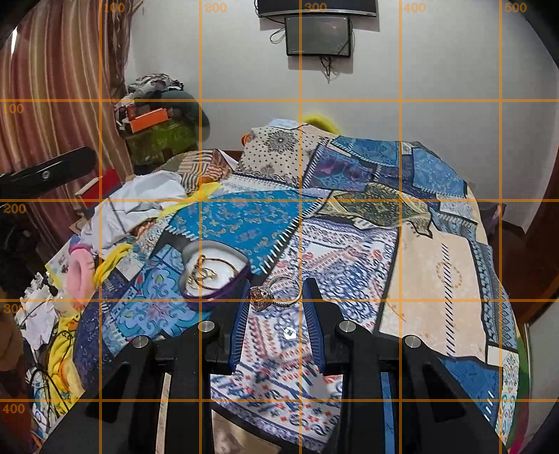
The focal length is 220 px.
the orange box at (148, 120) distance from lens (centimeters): 119
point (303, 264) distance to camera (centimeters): 31
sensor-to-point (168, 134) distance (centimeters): 137
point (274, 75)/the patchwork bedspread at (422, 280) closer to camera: patchwork bedspread at (422, 280)
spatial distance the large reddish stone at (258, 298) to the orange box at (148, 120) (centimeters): 157
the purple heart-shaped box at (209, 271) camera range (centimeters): 28
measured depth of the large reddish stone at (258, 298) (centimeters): 15
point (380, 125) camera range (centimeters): 122
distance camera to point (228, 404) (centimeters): 13
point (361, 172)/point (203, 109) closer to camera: point (361, 172)
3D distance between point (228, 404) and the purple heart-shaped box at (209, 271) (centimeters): 18
